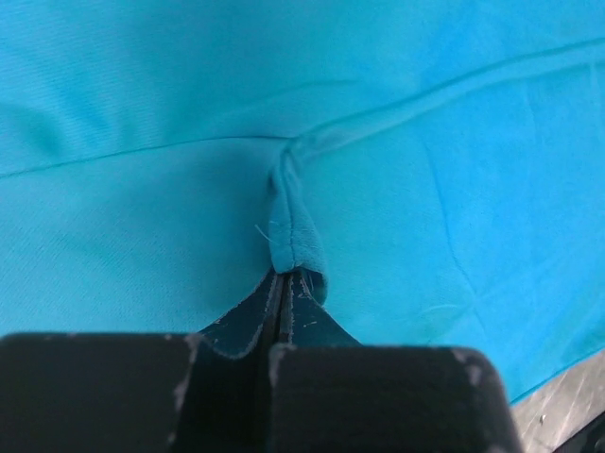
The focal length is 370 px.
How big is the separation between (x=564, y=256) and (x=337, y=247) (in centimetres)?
19.6

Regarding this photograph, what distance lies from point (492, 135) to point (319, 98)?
10.6 centimetres

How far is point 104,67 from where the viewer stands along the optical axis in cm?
11.7

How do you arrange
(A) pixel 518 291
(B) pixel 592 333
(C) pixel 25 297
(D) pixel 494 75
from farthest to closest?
(B) pixel 592 333 → (A) pixel 518 291 → (D) pixel 494 75 → (C) pixel 25 297

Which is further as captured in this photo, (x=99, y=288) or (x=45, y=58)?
(x=99, y=288)

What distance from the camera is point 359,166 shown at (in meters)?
0.170

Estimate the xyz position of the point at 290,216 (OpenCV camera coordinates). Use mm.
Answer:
(-4, -5, 155)

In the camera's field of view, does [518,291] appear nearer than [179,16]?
No

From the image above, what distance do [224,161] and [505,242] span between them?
0.186 metres

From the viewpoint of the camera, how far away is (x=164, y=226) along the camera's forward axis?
0.461 ft

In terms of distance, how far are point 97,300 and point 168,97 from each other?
81 mm

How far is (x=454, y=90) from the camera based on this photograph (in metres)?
0.177

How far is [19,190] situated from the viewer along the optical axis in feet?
0.397

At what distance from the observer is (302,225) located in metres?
0.158

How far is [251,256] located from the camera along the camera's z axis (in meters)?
0.158

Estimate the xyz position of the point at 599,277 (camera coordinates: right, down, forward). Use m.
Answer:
(0.244, 0.040, 0.299)

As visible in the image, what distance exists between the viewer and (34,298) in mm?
133
